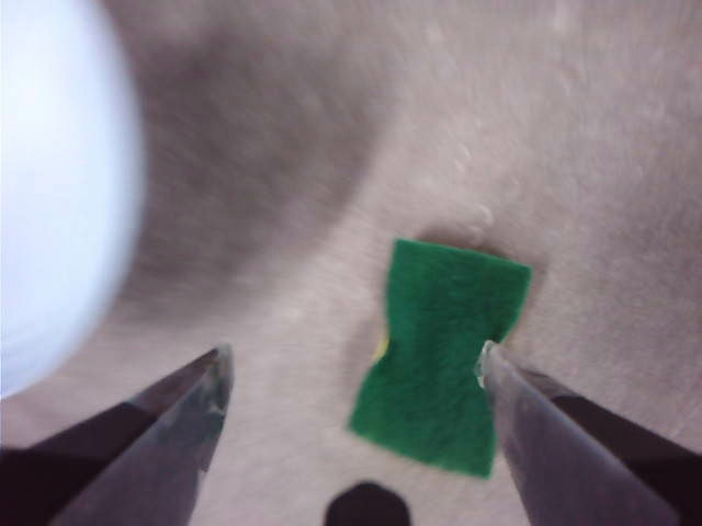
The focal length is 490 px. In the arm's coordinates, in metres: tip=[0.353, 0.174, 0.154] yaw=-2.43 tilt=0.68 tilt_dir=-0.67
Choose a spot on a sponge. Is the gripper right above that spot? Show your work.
Sponge: pixel (441, 353)
Where the gripper would land: (390, 381)
Gap right in the image ≈ 0.024 m
Gap up in the image ≈ 0.012 m
Image right, in the arm's axes = (cos(yaw), sin(yaw)) = (cos(-2.43), sin(-2.43)) = (-0.757, -0.653)
Image up, in the arm's axes = (-sin(yaw), cos(yaw)) = (0.653, -0.757)
Move = gap right × image right + gap up × image up = 0.024 × (-0.757, -0.653) + 0.012 × (0.653, -0.757) = (-0.010, -0.025) m
Goal = tip + move = (0.353, 0.174) + (-0.010, -0.025) = (0.343, 0.149) m
Distance to move = √((-0.010)² + (-0.025)²) = 0.027 m
Lined up (within 0.02 m)? 0.027 ≥ 0.02, so no
